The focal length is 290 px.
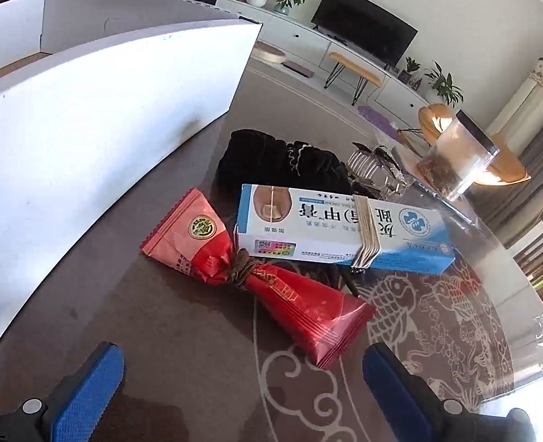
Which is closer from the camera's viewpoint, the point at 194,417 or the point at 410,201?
the point at 194,417

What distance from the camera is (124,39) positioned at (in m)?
0.09

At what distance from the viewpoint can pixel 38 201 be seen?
0.09 metres

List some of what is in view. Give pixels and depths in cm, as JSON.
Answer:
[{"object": "bench", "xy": [357, 69], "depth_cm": 212.3}]

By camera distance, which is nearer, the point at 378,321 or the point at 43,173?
the point at 43,173

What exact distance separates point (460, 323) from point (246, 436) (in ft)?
0.78

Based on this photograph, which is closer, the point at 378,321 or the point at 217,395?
the point at 217,395

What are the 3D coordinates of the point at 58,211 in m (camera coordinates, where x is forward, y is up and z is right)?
(0.102, 0.008, -0.094)

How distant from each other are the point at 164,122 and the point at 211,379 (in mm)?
151

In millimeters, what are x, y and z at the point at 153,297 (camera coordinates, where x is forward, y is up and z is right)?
(131, -37, -59)

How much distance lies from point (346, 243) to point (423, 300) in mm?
126

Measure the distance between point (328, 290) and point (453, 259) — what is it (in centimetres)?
9.3

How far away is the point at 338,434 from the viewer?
0.12m

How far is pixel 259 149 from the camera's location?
0.19 metres

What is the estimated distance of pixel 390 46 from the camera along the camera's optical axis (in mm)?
2134

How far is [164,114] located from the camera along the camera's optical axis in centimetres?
15.7

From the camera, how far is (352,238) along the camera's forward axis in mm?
158

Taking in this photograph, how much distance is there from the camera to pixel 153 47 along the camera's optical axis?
0.344ft
